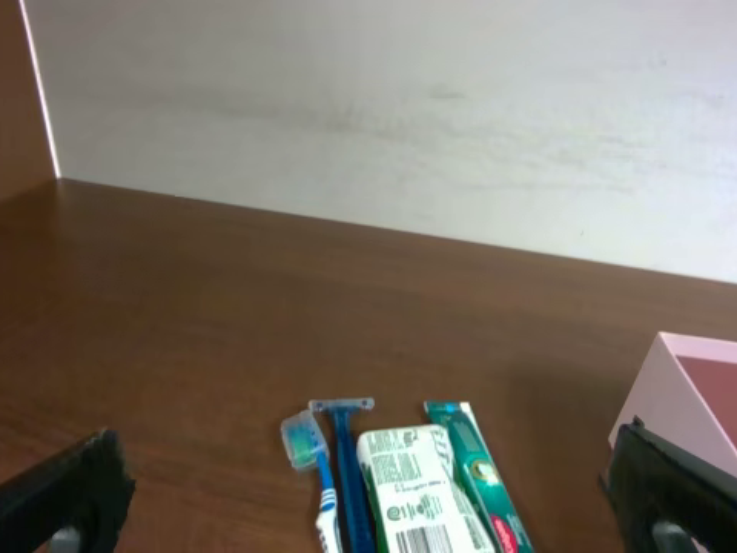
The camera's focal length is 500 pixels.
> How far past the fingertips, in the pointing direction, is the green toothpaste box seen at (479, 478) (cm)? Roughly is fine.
14cm
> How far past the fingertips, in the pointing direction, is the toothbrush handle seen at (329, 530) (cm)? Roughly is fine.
11cm
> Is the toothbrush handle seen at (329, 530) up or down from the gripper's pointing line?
down
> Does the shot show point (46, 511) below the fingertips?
yep
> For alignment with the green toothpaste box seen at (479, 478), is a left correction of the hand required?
nope
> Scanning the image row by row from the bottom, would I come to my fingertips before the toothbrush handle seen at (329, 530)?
nope
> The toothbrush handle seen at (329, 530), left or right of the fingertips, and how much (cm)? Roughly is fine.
left 2cm
